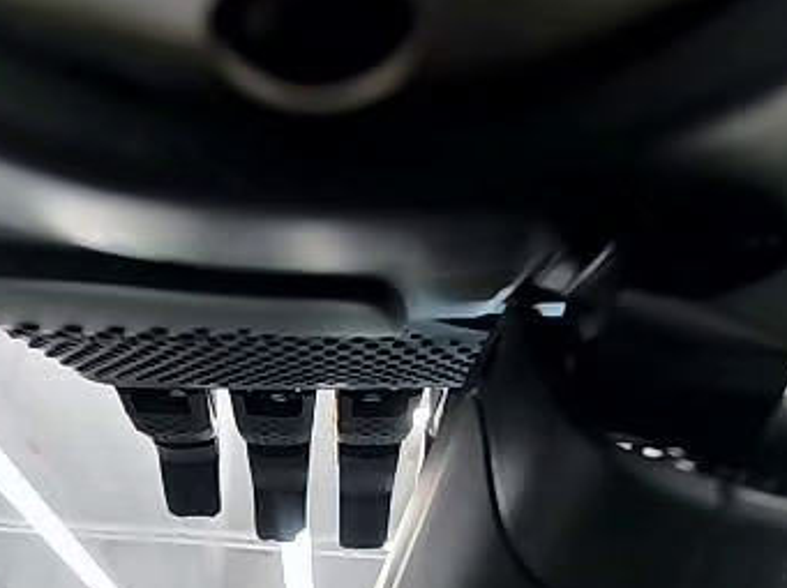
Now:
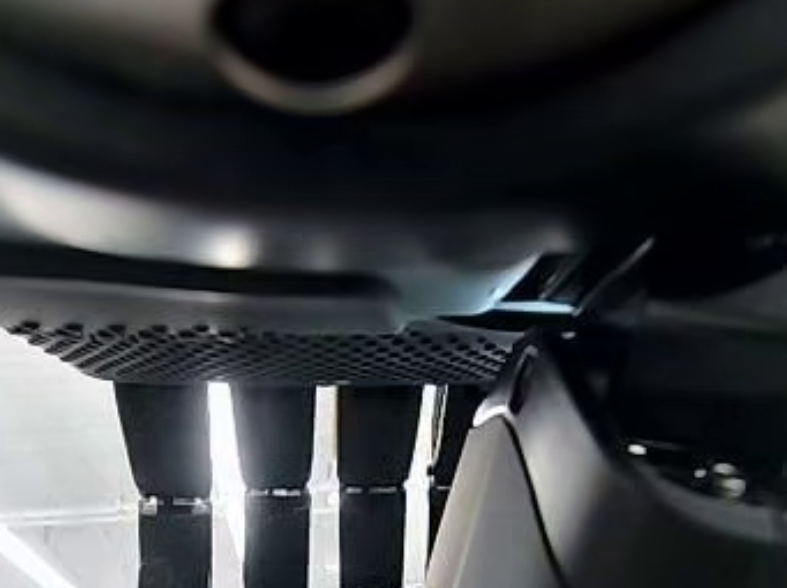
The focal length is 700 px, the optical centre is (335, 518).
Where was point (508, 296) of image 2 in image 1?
on the gripper
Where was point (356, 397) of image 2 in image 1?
on the gripper
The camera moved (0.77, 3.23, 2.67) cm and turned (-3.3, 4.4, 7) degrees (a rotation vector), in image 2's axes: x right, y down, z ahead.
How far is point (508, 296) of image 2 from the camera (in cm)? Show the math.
Match in image 1: it moves with the camera, so can't triangulate
Estimated depth ≈ 7.3 cm
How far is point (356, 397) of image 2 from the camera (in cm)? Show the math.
Match in image 1: it moves with the camera, so can't triangulate
Estimated depth ≈ 13.3 cm
